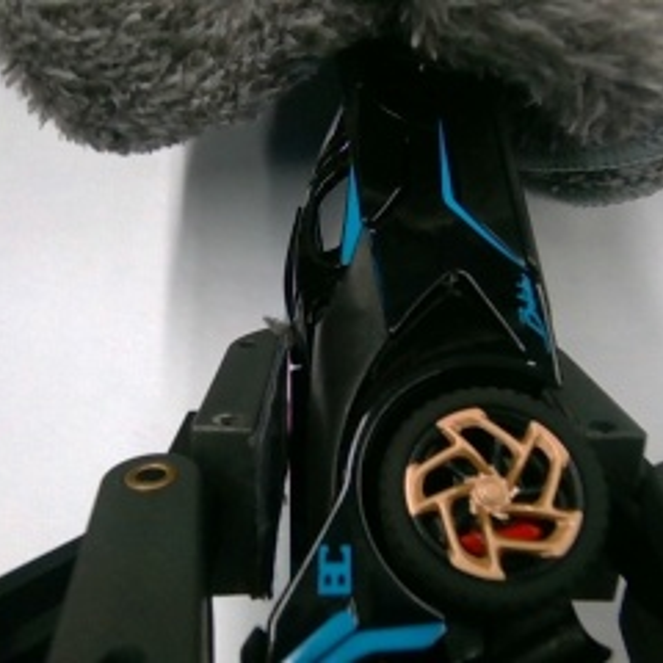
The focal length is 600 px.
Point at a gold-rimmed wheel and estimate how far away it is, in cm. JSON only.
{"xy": [493, 509], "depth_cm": 6.0}
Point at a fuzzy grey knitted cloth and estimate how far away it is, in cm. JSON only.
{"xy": [142, 73], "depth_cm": 10.0}
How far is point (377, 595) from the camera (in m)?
0.06
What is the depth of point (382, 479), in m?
0.06
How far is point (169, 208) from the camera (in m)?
0.17
